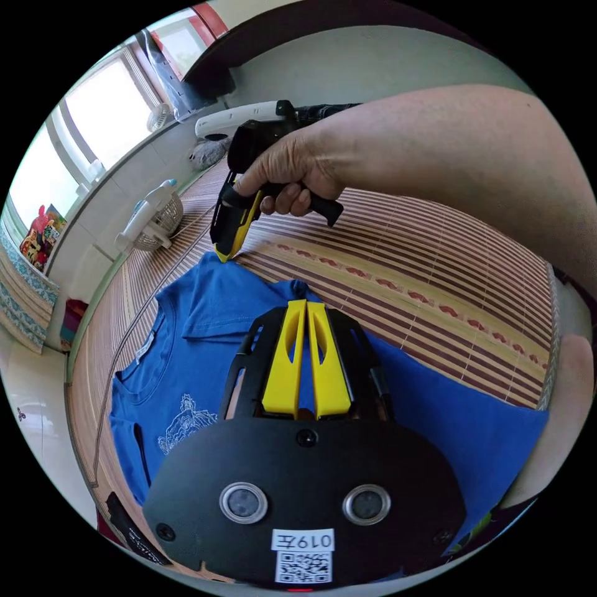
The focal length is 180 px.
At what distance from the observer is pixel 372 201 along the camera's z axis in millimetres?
331

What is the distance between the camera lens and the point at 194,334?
29.2 cm

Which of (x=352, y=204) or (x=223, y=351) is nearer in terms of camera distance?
(x=223, y=351)

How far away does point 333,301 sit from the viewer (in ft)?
0.841

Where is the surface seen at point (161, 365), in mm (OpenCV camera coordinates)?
(-298, 130, 287)

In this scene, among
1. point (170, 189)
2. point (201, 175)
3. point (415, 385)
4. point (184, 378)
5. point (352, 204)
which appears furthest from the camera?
point (201, 175)

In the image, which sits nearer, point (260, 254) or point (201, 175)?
point (260, 254)

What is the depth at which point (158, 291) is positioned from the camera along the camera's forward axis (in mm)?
427

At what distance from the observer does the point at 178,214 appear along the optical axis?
2.032 ft

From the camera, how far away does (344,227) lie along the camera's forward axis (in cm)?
31.4

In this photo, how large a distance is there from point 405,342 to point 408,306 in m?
0.053

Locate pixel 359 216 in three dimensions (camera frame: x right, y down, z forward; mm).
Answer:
(116, -177, 319)

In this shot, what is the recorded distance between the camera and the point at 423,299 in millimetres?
218

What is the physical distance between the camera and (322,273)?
28.2 cm

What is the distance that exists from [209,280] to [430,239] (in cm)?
44.3

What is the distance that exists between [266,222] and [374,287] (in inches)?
11.56

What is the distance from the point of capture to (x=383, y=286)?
244 mm

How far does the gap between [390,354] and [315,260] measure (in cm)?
19.3

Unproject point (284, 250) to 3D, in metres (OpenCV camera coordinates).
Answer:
(-0.033, -0.103, 0.329)

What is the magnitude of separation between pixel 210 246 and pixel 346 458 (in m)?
0.507

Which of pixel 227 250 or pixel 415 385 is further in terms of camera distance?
pixel 227 250

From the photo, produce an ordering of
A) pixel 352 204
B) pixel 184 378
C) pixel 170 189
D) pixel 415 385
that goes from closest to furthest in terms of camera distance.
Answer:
pixel 415 385 < pixel 184 378 < pixel 352 204 < pixel 170 189

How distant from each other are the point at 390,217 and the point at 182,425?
55.7 centimetres
